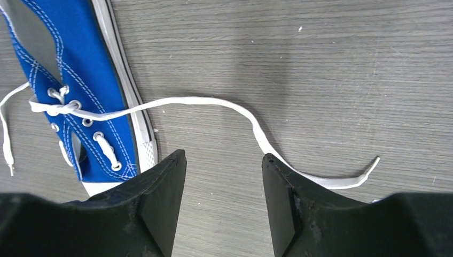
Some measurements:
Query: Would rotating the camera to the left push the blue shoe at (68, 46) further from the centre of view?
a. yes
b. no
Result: b
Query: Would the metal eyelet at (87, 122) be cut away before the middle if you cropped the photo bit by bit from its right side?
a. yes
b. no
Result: b
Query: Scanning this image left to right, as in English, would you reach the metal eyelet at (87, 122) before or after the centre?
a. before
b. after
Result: a
